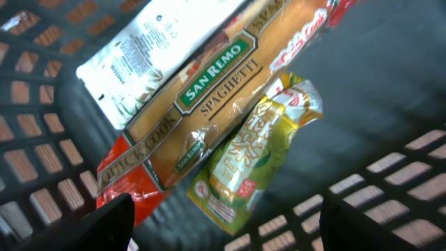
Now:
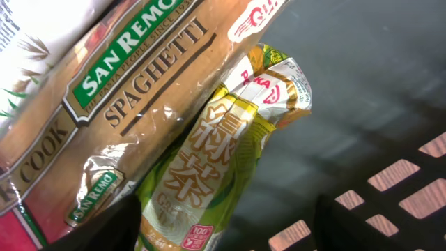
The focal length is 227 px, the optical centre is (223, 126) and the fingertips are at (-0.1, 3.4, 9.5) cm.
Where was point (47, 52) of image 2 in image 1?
[161, 77]
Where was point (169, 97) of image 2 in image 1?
[236, 99]
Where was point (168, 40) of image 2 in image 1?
[236, 70]
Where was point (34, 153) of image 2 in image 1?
[154, 132]
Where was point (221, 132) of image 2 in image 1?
[264, 120]
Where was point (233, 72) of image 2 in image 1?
[271, 87]
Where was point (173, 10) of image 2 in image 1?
[239, 54]
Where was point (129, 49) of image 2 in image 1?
[214, 75]
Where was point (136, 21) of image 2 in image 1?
[218, 60]
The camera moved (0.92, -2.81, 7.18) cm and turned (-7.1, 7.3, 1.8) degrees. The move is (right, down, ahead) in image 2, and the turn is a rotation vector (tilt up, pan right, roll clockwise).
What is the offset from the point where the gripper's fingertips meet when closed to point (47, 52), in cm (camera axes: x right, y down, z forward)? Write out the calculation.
In image 1: (161, 77)
Lens distortion: small
Corrected for the turn = (161, 77) rotated by (7.1, -7.3, -1.8) degrees = (124, 46)
Parallax in x = 124 - 47 = 77 px
Pixels from centre = 124 - 223 = -99 px
Depth = (focal length · move right - pixels from centre · move ahead) / parallax = (227 · 0.92 - (-99) · 7.18) / 77 = (208.84 - (-710.82)) / 77 = 919.66 / 77 = 11.9 cm
Right of the camera ≈ -9.4 cm
Down from the camera ≈ -3.9 cm
Offset = (right, down, depth) - fingertips = (-9.4, -3.9, 11.9) - (-0.1, 3.4, 9.5) = (-9.3, -7.3, 2.4) cm
Between the fingers? no
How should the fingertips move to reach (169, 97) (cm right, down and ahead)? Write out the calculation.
In image 1: (236, 99)
Lens distortion: small
Corrected for the turn = (236, 99) rotated by (7.1, -7.3, -1.8) degrees = (206, 70)
Parallax in x = 206 - 169 = 37 px
Pixels from centre = 206 - 223 = -17 px
Depth = (focal length · move right - pixels from centre · move ahead) / parallax = (227 · 0.92 - (-17) · 7.18) / 37 = (208.84 - (-122.06)) / 37 = 330.9 / 37 = 8.9 cm
Right of the camera = (x - centre x) · depth / focal length = (169 - 223) · 8.9 / 227 = -2.1 cm
Down from the camera = (y - centre y) · depth / focal length = (97 - 126) · 8.9 / 227 = -1.1 cm
Offset = (right, down, depth) - fingertips = (-2.1, -1.1, 8.9) - (-0.1, 3.4, 9.5) = (-2.0, -4.5, -0.6) cm
Between the fingers? no
